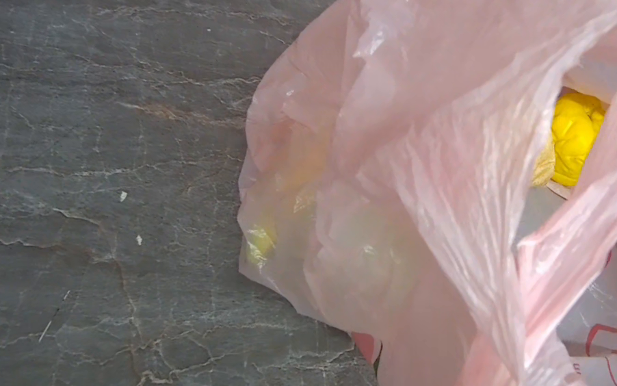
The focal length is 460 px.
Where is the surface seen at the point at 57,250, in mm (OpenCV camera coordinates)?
(-126, 29, 287)

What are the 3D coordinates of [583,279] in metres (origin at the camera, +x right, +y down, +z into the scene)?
(0.061, 0.018, 0.092)

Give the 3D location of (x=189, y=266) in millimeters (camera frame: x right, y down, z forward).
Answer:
(-63, 39, 290)

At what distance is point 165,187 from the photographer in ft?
1.034

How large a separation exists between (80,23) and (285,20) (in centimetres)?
14.6

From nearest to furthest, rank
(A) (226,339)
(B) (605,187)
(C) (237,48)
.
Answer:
(B) (605,187) → (A) (226,339) → (C) (237,48)

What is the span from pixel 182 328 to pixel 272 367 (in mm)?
51

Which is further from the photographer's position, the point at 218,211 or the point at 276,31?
the point at 276,31

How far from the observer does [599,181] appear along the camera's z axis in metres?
0.090

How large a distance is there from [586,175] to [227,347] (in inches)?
8.58

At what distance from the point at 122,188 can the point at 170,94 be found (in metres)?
0.077

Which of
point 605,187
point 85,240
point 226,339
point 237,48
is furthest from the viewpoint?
point 237,48

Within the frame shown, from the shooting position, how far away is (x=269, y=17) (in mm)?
416

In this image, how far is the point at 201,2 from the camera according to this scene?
0.410 meters

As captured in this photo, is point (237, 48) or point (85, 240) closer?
point (85, 240)

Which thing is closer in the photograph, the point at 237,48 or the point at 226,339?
the point at 226,339

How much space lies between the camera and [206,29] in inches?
15.50

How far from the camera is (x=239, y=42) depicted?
15.50 inches

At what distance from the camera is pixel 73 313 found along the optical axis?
0.887 feet

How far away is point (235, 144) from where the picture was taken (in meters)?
0.339

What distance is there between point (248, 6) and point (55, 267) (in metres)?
0.243

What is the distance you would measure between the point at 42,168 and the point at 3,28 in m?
0.110

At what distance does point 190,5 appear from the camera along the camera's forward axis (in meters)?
0.406
